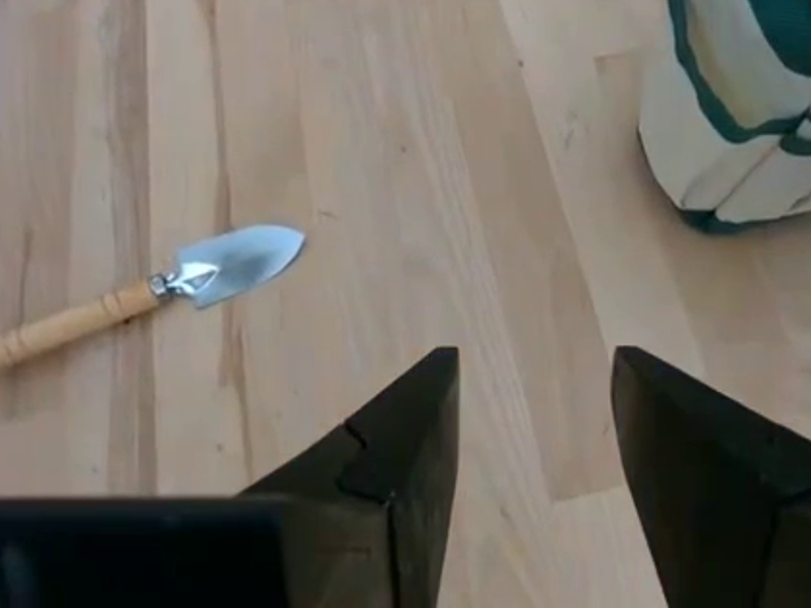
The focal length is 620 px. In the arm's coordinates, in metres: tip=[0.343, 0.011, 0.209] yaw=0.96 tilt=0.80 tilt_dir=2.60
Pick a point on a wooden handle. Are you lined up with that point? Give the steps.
Wooden handle: pixel (33, 338)
Where the gripper would land if lowered vertically: (524, 485)
Gap right in the picture ≈ -0.250 m
Gap up in the picture ≈ 0.068 m
Picture right, in the arm's axes = (cos(yaw), sin(yaw)) = (cos(0.96), sin(0.96)) = (0.574, 0.819)
Picture up, in the arm's axes = (-sin(yaw), cos(yaw)) = (-0.819, 0.574)
Move = gap right × picture right + gap up × picture up = -0.250 × (0.574, 0.819) + 0.068 × (-0.819, 0.574) = (-0.199, -0.166) m
Target = tip + move = (0.343, 0.011) + (-0.199, -0.166) = (0.144, -0.155) m
Length of the move = √((-0.199)² + (-0.166)²) = 0.259 m
Lined up (within 0.02 m)? 0.259 ≥ 0.02, so no
